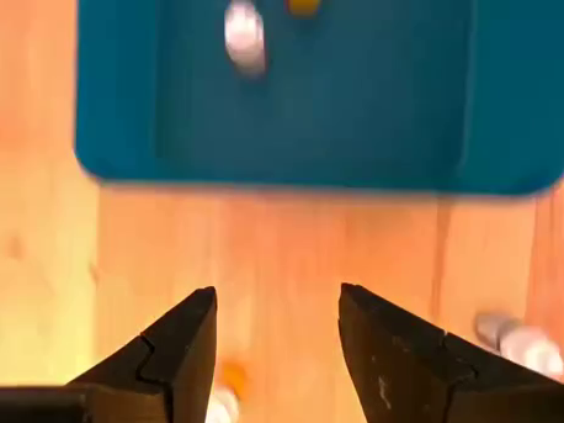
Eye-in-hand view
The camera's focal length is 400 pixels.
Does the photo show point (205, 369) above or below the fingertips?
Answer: Below.
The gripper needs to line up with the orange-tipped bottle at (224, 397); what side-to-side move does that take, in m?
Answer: Left: 0.018 metres.
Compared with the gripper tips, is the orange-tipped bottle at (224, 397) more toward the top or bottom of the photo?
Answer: Bottom.
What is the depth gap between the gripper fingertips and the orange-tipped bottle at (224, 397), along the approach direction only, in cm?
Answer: 8.1 centimetres.
